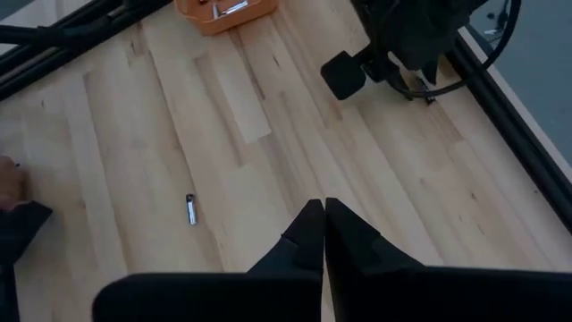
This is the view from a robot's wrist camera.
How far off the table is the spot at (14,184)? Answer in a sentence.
Its height is 2.1 centimeters.
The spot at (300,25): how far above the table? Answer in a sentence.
It's 0.0 centimeters up.
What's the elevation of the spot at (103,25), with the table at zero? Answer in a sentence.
It's 2.0 centimeters up.
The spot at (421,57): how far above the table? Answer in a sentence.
Its height is 10.9 centimeters.
